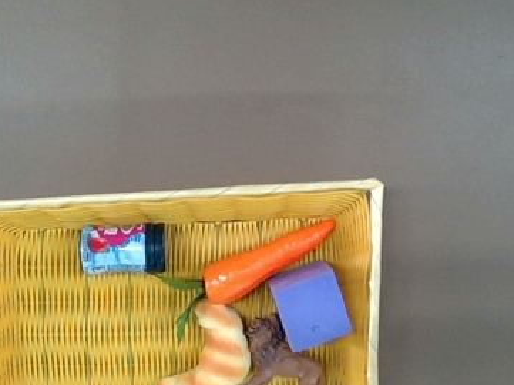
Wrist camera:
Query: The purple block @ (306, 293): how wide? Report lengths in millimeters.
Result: 60 millimetres.
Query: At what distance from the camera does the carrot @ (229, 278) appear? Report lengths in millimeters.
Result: 521 millimetres.
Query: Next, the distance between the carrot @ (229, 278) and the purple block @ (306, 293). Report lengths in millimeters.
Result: 73 millimetres.
